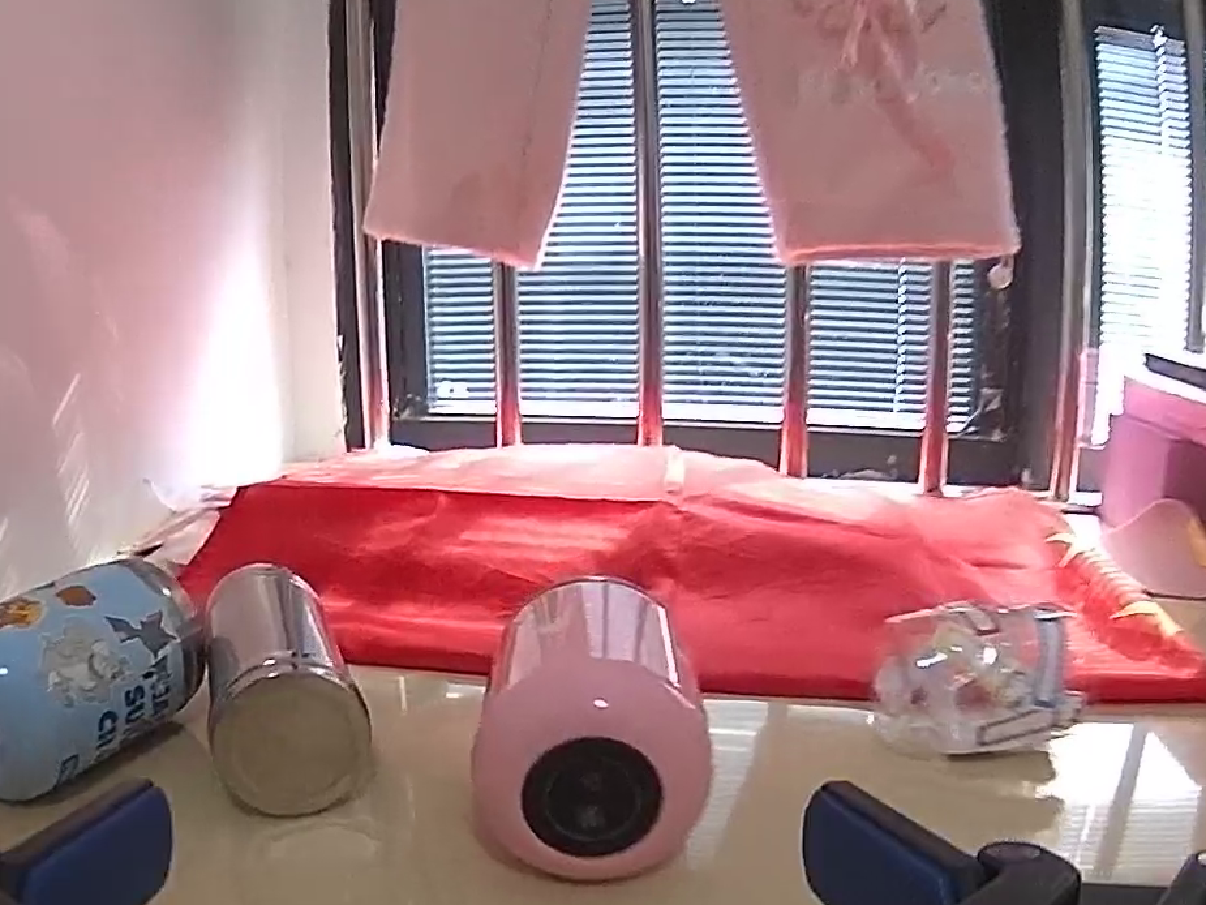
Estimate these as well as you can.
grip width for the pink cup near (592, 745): 7.5cm
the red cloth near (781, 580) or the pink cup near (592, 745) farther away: the red cloth
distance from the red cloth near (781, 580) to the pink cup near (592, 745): 32.0cm
